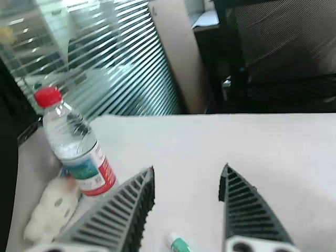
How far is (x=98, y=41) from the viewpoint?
2.786 ft

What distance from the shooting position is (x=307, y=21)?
0.661m

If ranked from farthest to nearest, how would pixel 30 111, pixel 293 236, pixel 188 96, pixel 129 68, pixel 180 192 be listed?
pixel 188 96
pixel 129 68
pixel 30 111
pixel 180 192
pixel 293 236

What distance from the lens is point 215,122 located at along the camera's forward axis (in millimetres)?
525

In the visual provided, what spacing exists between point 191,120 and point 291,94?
0.423 meters

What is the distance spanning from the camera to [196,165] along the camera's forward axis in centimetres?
42.7

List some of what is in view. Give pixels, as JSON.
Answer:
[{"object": "water bottle", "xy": [73, 142]}]

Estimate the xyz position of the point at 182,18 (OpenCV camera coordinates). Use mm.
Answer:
(71, -545, 1208)

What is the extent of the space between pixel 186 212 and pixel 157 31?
35.93 inches

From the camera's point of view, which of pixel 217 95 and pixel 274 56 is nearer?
pixel 274 56

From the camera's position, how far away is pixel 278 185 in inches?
14.05

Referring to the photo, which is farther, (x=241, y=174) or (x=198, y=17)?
(x=198, y=17)

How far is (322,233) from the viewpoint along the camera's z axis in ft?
0.946

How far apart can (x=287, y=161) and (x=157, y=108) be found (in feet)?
2.626

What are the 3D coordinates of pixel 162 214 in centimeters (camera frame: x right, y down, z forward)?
(-0.7, 13.4, 36.1)

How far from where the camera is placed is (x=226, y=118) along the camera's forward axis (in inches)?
20.65

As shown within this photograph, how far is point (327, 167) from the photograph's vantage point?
1.191ft

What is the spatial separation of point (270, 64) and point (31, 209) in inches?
29.97
